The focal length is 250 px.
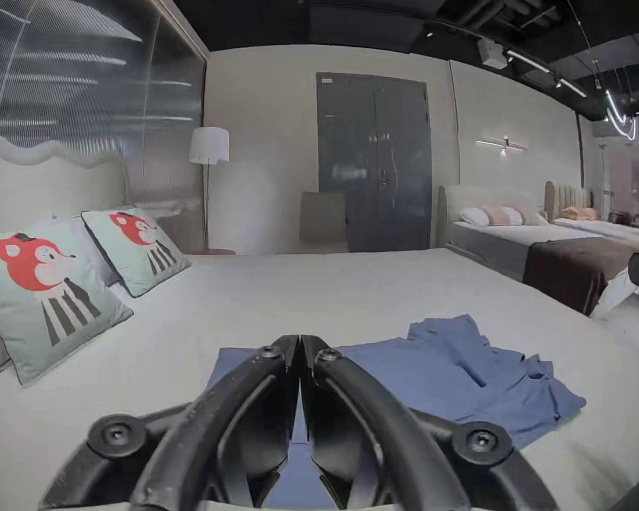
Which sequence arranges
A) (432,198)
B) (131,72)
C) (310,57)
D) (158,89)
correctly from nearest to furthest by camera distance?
1. (131,72)
2. (158,89)
3. (310,57)
4. (432,198)

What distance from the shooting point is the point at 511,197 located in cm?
279.5

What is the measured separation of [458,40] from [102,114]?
14.542ft

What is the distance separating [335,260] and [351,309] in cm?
53.6

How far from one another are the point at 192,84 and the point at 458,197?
11.196ft

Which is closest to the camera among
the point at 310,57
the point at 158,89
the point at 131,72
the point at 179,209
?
the point at 131,72

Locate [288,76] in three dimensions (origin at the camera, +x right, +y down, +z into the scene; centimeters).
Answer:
(-34.5, -210.5, 242.7)

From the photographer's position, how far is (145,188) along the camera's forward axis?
1496 millimetres

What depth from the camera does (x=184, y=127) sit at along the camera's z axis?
6.731 feet

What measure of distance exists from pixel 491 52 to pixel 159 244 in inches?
182.06

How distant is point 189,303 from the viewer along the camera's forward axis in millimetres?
722

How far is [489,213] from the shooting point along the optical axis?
2469 mm

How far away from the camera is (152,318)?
60.4 cm

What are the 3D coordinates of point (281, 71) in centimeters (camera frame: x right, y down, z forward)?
(-42.5, -217.9, 240.1)

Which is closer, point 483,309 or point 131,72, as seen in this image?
point 483,309

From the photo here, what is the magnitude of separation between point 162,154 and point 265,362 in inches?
88.53

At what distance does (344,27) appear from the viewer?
200.0 cm

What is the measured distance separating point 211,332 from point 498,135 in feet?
13.536

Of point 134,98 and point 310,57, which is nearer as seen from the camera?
point 134,98

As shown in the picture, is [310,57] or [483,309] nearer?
[483,309]

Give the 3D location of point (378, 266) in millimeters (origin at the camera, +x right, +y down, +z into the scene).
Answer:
(270, 54, 1124)

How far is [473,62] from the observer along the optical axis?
2509 mm

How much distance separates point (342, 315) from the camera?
0.687m
